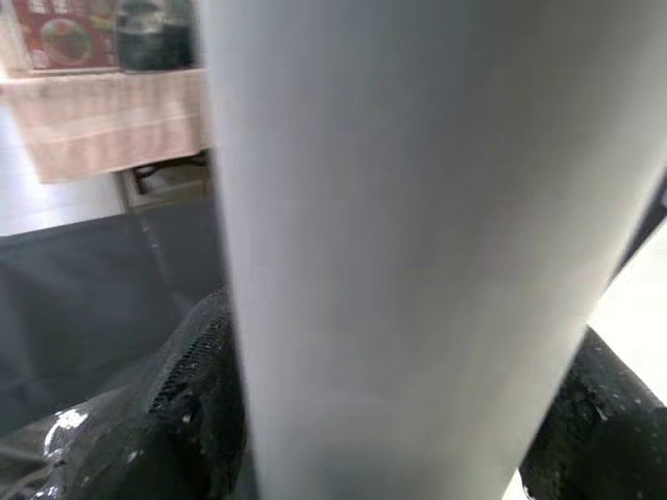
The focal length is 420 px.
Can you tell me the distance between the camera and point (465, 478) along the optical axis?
0.06m

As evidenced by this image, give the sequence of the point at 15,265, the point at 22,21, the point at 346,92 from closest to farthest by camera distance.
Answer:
the point at 346,92 → the point at 15,265 → the point at 22,21

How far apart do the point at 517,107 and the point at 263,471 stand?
65mm

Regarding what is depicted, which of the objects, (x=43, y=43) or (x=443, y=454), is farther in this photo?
(x=43, y=43)

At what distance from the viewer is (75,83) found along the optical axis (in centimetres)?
76.5

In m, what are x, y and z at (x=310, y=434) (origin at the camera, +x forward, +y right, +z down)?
(0.061, -0.004, 0.027)

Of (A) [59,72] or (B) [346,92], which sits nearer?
(B) [346,92]

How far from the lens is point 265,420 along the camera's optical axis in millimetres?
63

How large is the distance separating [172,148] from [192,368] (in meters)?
1.00

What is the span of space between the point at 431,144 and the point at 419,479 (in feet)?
0.16

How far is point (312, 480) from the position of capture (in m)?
0.06

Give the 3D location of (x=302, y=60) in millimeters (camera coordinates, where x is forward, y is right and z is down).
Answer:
(44, -4, -20)

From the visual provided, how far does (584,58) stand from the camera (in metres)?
0.04

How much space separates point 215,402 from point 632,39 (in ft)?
0.23

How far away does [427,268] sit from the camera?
2.10 inches

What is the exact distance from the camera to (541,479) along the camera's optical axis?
67 mm

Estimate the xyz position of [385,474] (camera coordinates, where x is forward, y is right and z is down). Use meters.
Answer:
(0.061, 0.007, 0.033)

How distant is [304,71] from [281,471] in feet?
0.19

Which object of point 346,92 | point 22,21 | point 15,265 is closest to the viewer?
point 346,92

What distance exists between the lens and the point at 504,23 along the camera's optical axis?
0.135 ft

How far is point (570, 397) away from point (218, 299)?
59 mm

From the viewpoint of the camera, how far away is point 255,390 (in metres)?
0.06

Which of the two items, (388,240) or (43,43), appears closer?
(388,240)
